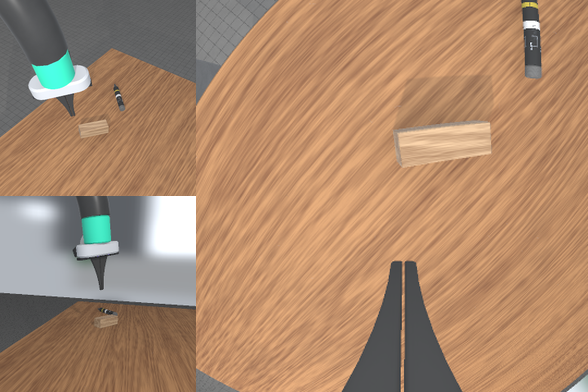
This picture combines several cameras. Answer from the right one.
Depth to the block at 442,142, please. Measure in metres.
The camera is 0.194m from the block at 442,142.
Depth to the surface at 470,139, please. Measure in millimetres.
196mm from the camera.
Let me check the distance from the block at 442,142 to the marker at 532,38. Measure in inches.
Around 5.5in, point to point.
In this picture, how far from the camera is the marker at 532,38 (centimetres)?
Close to 18.4cm.
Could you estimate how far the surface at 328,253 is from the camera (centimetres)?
Depth: 24.1cm.
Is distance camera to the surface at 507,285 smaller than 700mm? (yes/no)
yes
